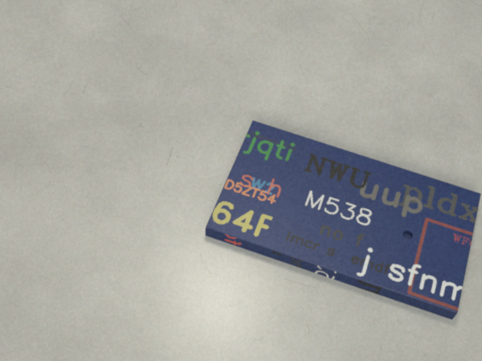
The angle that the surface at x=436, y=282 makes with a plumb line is 90 degrees.
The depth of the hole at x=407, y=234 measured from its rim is 0.3 cm.
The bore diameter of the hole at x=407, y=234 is 0.5 cm.
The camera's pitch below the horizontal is 57 degrees.
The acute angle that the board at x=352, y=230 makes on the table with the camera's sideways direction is 19 degrees.
